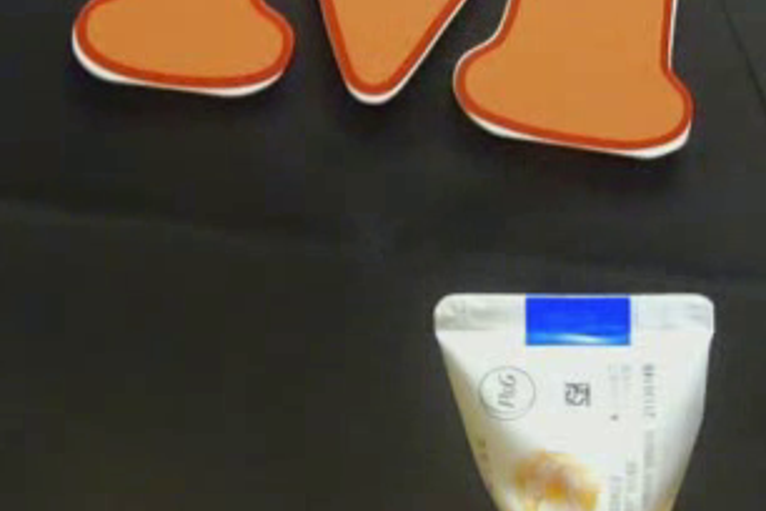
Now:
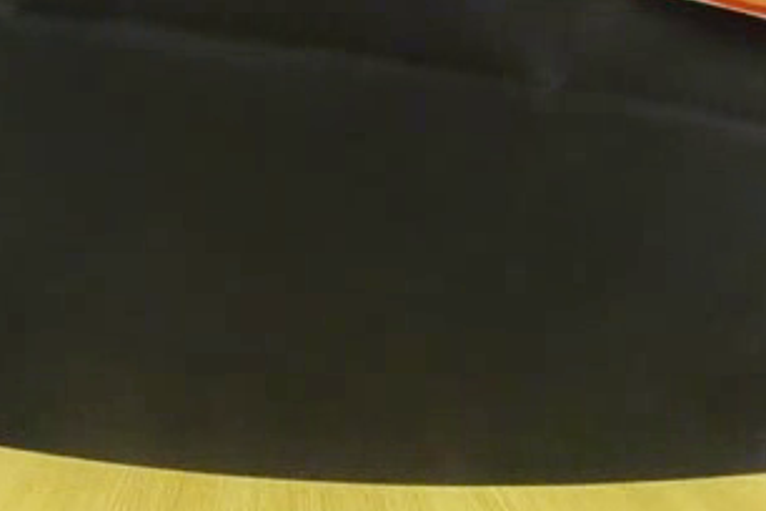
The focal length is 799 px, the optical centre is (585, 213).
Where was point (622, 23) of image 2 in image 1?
[454, 168]
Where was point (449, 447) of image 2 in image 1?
out of view
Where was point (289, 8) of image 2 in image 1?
[90, 165]
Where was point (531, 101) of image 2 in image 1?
[353, 255]
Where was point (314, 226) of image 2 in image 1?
[135, 395]
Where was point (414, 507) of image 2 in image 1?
out of view
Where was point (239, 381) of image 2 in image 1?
out of view
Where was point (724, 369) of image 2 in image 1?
out of view
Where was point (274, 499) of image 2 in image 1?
out of view
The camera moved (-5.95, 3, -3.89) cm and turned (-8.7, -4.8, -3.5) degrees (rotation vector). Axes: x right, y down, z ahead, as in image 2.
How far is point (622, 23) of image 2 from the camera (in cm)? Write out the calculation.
Same point in image 1: (454, 168)
Lens distortion: too large to triangulate
Estimated depth ≈ 48.4 cm
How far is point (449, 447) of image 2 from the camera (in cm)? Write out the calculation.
Same point in image 1: out of view, so can't triangulate
Estimated depth ≈ 52.8 cm
